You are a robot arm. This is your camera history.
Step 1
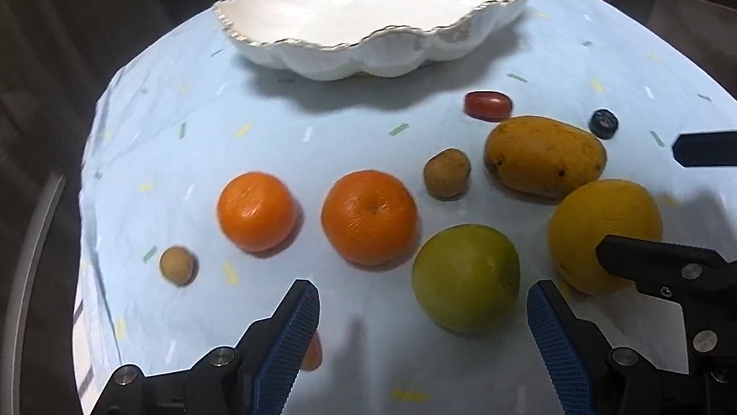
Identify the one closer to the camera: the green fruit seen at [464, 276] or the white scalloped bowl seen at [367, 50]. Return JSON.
{"value": "green fruit"}
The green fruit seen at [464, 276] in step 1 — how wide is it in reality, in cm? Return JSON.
{"value_cm": 4.6}
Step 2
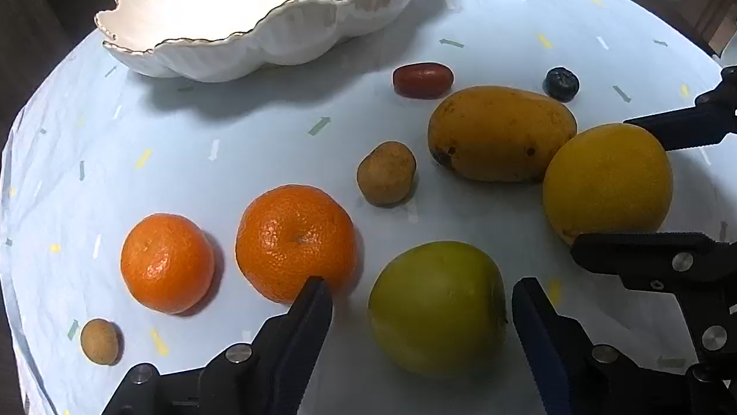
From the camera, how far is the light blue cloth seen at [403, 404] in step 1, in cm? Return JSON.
{"value_cm": 14.5}
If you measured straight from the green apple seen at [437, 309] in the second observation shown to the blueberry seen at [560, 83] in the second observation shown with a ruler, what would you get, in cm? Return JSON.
{"value_cm": 15.4}
